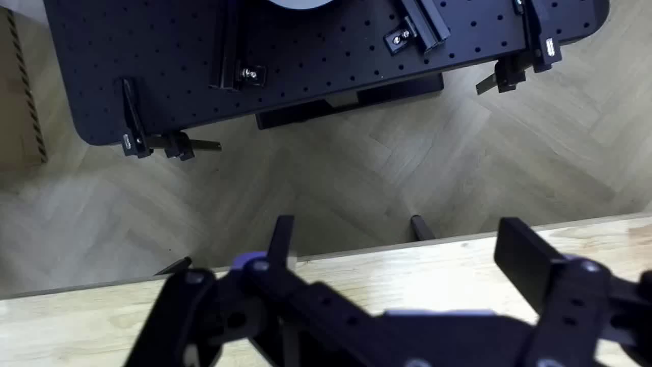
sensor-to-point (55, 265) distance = 1.4 m
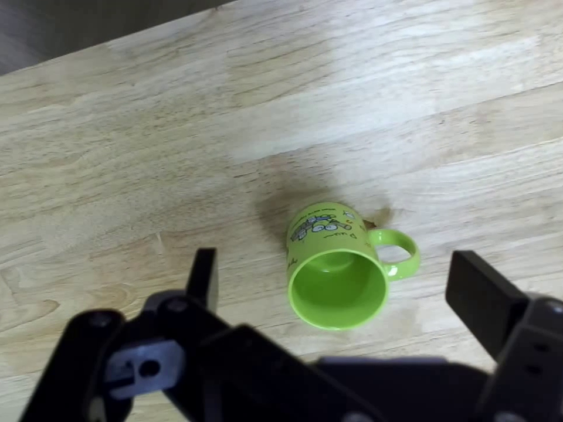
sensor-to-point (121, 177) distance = 0.4 m
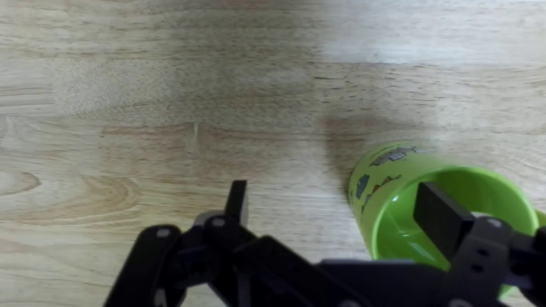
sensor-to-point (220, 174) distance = 0.3 m
